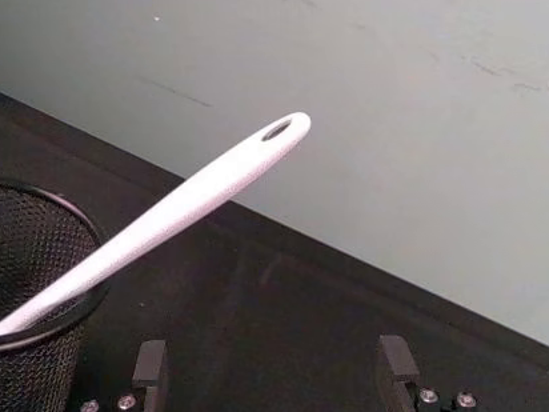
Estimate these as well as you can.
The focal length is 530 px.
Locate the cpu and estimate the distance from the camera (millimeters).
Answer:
not in the image
The surface at (31, 360) vs the surface at (264, 120), which is nearer the lens?
Answer:
the surface at (31, 360)
Determine the distance from the spoon @ (173, 214) to the surface at (236, 316). Use millimeters. A rough figure will do.
Answer:
187mm
In this photo, does the surface at (320, 254) lie less than 590mm from the point the shot was taken from?
Answer:
yes
